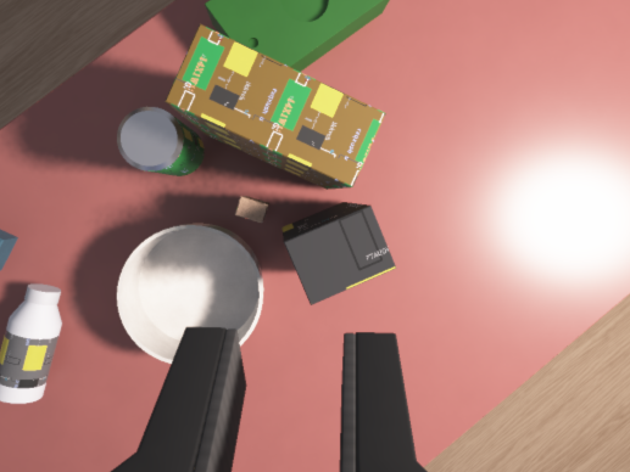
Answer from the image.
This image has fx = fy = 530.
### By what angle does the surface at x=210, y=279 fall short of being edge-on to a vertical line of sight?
90°

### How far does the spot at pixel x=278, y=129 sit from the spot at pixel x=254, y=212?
12.8 cm

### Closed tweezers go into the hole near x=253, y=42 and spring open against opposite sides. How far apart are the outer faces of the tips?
1.0 cm

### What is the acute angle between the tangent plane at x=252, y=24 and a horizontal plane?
0°

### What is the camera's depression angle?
84°

